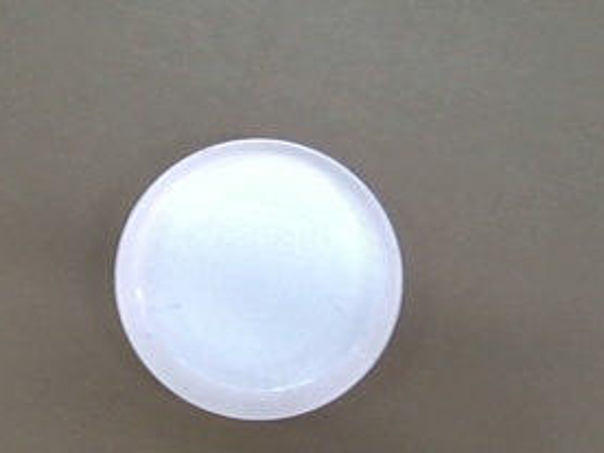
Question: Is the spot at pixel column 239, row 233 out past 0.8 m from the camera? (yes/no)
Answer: No

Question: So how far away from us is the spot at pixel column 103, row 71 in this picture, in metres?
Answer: Around 0.547 m

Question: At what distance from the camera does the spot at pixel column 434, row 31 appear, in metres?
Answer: Around 0.549 m

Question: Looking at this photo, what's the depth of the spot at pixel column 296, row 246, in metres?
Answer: Around 0.559 m

